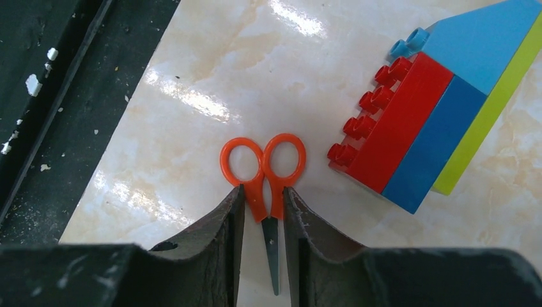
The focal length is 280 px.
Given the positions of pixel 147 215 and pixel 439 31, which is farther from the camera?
pixel 147 215

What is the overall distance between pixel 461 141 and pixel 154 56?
0.512 feet

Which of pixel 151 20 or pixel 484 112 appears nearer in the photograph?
pixel 484 112

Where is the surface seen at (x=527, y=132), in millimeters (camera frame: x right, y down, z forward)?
(151, -13, 161)

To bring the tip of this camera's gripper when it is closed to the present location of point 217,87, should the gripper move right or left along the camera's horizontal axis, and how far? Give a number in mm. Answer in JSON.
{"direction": "left", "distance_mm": 25}

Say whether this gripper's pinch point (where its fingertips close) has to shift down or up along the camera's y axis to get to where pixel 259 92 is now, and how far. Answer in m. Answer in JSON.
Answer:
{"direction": "up", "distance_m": 0.054}

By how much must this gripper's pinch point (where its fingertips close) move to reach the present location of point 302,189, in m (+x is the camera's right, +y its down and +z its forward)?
(0.021, -0.001, 0.006)

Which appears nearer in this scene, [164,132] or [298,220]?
[298,220]

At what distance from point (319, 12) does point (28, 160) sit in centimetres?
18.2

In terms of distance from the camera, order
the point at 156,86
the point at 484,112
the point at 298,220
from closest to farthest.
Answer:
the point at 298,220 < the point at 484,112 < the point at 156,86

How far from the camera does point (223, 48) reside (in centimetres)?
14.7

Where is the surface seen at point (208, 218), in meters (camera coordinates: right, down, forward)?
(-0.023, 0.023, 0.099)

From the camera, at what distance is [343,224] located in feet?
0.518

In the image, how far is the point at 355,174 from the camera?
124 millimetres

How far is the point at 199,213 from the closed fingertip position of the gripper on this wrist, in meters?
0.037

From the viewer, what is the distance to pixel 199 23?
145 millimetres

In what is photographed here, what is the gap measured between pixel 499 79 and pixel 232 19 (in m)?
0.131

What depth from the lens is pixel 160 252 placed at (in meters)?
0.066

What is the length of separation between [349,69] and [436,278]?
137mm

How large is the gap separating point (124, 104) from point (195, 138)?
0.153 ft

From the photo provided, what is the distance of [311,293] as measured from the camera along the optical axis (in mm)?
61

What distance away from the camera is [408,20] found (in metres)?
0.152

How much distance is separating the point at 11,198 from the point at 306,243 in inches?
6.98

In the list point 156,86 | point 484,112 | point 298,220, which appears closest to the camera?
point 298,220

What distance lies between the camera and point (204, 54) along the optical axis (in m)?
0.146

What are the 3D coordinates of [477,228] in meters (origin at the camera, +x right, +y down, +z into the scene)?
(0.124, 0.043, 0.163)

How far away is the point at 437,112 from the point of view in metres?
0.124
